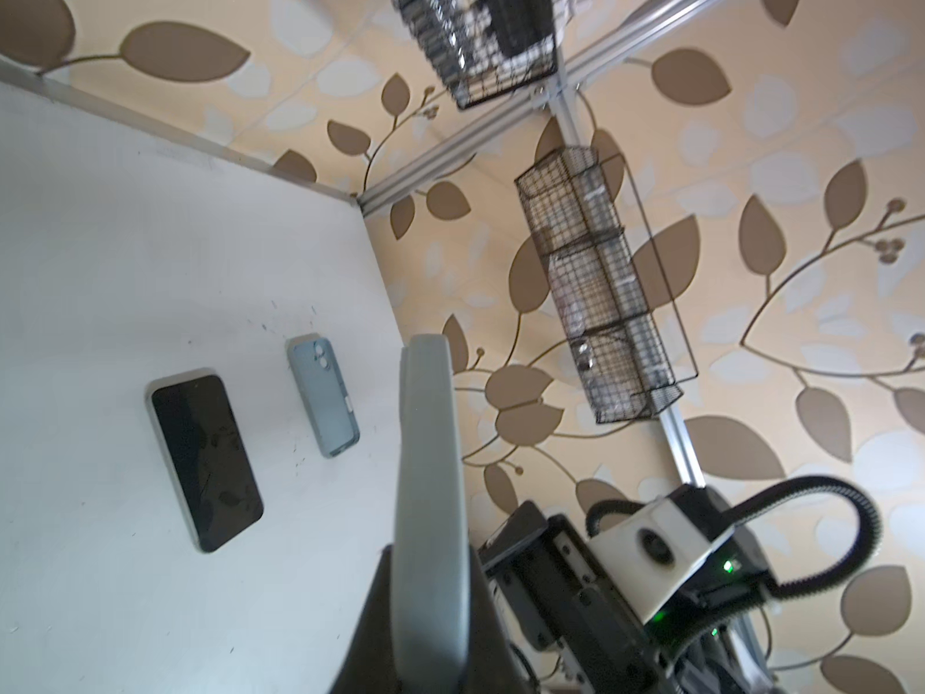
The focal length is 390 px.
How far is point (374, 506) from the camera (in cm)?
55.6
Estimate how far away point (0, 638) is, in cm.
23.4
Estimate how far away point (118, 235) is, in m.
0.364
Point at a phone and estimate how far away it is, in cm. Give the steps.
Pixel: (197, 423)
Edges: (183, 382), (235, 535)
Apparent size = √((235 − 183)² + (535 − 382)²) = 162 px
Real size ≈ 14.5 cm
Distance from the camera = focal length × real size ÷ apparent size = 390 × 14.5 ÷ 162 = 34.9 cm
